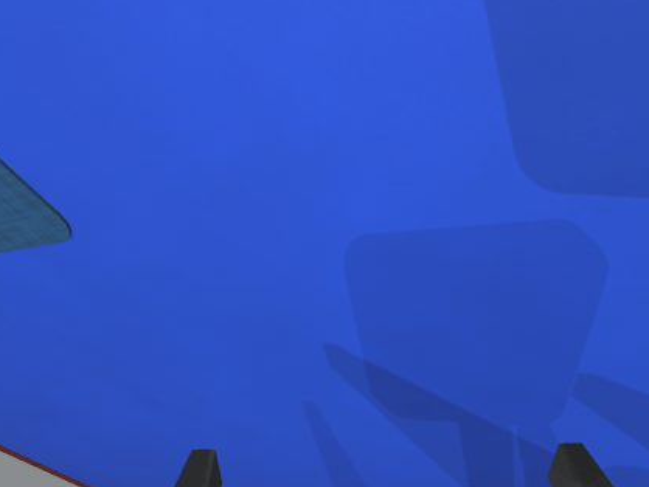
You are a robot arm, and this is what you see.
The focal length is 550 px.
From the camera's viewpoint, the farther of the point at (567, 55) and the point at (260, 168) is the point at (260, 168).
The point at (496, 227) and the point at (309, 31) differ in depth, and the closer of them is the point at (309, 31).
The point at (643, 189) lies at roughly 9 centimeters from the camera.
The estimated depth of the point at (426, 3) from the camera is 7 centimeters.
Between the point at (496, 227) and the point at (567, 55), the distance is 4 centimeters.
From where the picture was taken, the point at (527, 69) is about 8 centimeters away.
